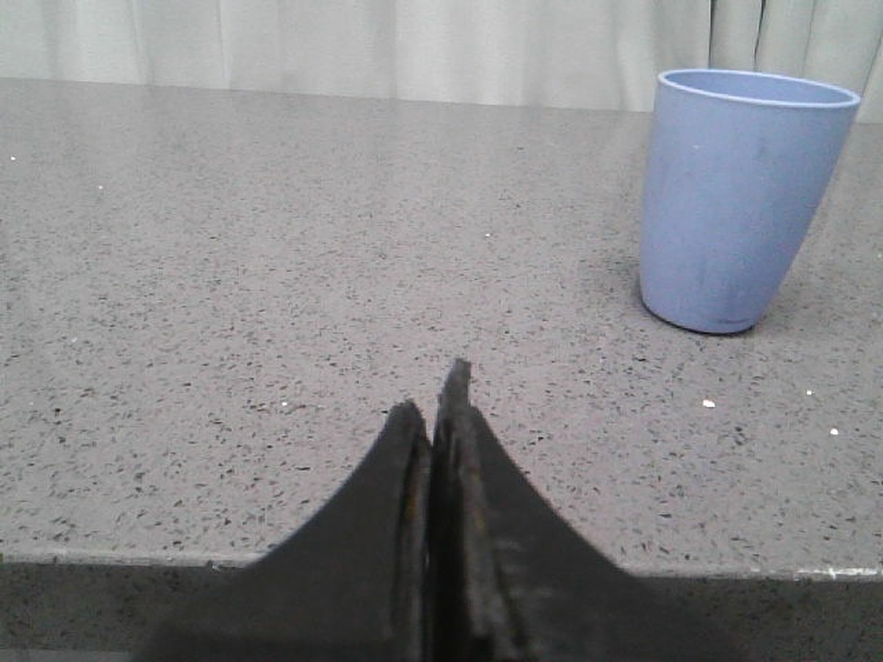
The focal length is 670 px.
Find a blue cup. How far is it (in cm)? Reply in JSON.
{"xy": [738, 200], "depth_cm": 27.0}
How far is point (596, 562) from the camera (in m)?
0.07
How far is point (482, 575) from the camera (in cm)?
6.6
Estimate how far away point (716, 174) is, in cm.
26.9
